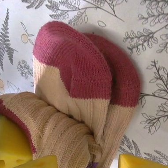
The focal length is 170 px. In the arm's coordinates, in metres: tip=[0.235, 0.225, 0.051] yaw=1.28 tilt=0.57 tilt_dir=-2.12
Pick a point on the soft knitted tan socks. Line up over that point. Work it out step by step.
Soft knitted tan socks: at (76, 93)
Where the gripper would land: (109, 138)
Error right in the picture ≈ -0.023 m
Error up in the picture ≈ 0.031 m
Picture right, in the arm's axes = (cos(yaw), sin(yaw)) = (cos(1.28), sin(1.28)) = (0.287, 0.958)
Picture up, in the arm's axes = (-sin(yaw), cos(yaw)) = (-0.958, 0.287)
Move = error right * picture right + error up * picture up = -0.023 * (0.287, 0.958) + 0.031 * (-0.958, 0.287) = (-0.036, -0.013) m
Target = tip + move = (0.235, 0.225) + (-0.036, -0.013) = (0.199, 0.212) m
Distance to move = sqrt((-0.036)^2 + (-0.013)^2) = 0.038 m
Lined up before the move (within 0.02 m)? 0.038 >= 0.02, so no
